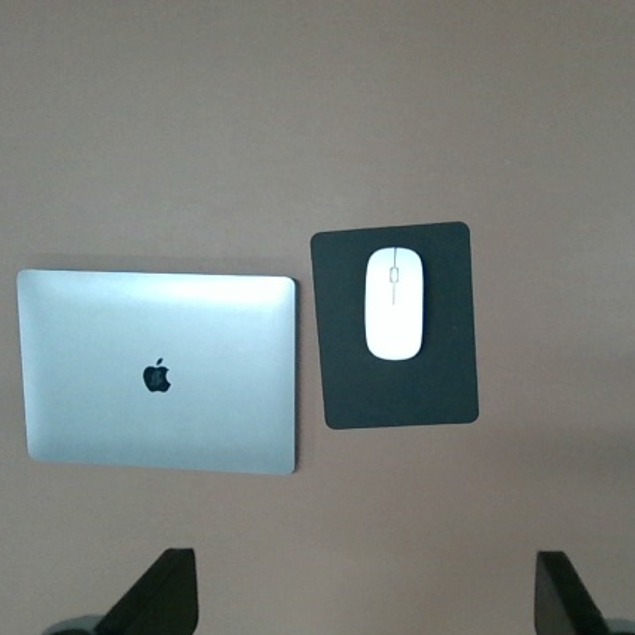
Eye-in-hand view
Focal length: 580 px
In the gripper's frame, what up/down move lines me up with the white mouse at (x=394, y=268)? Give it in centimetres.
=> Move 12 cm up.
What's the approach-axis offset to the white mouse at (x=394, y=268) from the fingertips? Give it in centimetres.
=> 43 cm or so.
